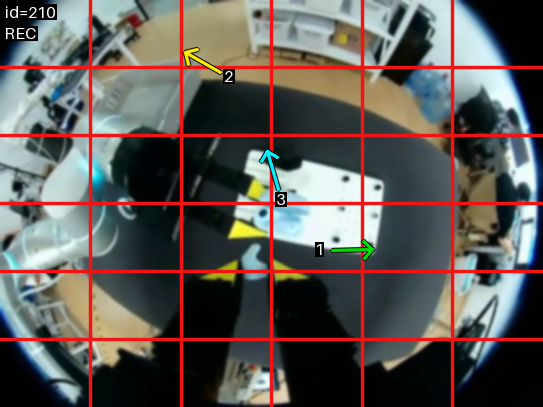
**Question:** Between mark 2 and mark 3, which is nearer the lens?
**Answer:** Mark 3

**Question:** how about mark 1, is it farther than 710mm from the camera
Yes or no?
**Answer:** No

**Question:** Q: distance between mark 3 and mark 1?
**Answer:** 298mm

